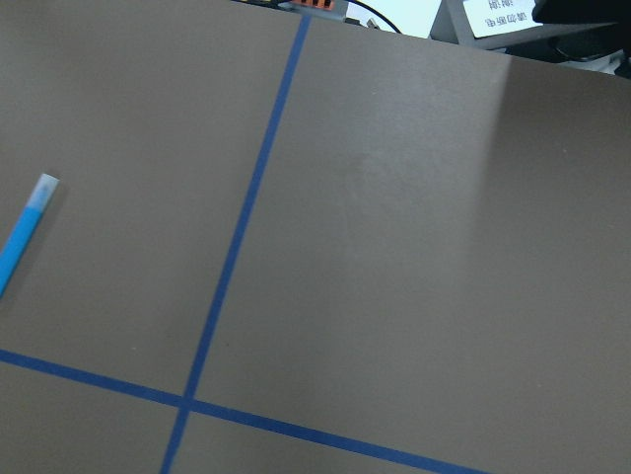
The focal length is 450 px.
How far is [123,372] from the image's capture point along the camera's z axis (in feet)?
1.33

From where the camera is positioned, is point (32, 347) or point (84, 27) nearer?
point (32, 347)

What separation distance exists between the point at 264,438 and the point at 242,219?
7.74 inches

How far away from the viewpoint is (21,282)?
425mm

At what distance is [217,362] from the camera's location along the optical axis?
407 mm

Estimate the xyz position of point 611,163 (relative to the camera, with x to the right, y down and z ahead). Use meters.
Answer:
(0.286, -0.070, 0.439)

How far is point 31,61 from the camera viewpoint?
0.47 metres

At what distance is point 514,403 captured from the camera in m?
0.40

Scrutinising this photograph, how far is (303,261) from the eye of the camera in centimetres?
42.4

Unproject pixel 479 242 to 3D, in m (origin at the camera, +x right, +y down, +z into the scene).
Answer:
(0.153, 0.007, 0.425)

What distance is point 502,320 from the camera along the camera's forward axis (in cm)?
41.1

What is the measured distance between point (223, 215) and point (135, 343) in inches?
5.51

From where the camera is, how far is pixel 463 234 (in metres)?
0.43

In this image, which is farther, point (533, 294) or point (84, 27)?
point (84, 27)

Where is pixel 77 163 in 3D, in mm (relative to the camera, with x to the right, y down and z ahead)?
(-235, -71, 448)

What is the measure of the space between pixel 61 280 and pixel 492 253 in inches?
15.85

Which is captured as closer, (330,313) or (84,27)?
(330,313)

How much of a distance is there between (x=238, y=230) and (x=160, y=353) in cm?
13.1

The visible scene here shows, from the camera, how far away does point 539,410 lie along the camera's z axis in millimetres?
395

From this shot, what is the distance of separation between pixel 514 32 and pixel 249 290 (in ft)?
1.32
